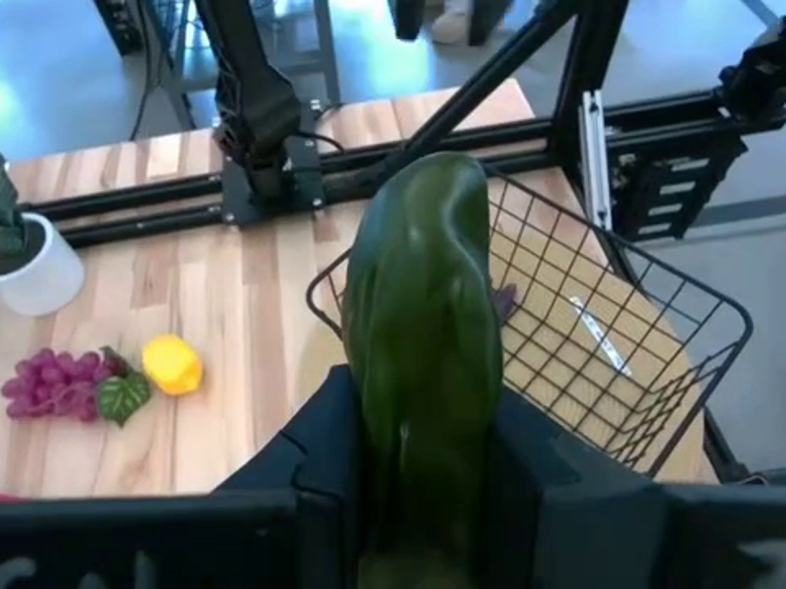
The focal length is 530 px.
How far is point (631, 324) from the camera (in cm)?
53.3
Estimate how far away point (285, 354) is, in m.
0.558
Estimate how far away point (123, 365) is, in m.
0.525
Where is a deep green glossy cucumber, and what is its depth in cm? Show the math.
Location: (424, 311)
Edge pixels: (353, 376), (502, 368)
Size in pixels = sqrt((502 - 353)^2 + (376 - 368)^2) = 149 px
True size ≈ 2.3 cm
Depth = focal length * true size / size in pixels = 530 * 2.3 / 149 = 8.2 cm
